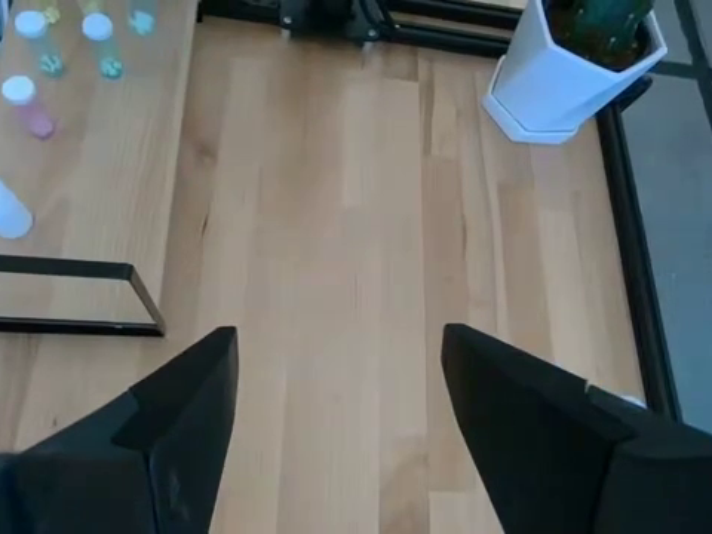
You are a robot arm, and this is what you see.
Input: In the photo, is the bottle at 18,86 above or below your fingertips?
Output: above
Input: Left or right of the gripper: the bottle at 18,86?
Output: left
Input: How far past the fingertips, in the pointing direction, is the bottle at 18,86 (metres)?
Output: 0.348
